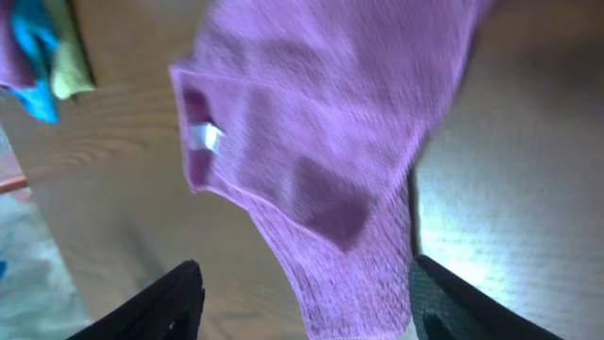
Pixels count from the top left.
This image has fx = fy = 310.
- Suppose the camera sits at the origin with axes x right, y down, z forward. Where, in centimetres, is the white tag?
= (-7.0, -2.5, 22.9)
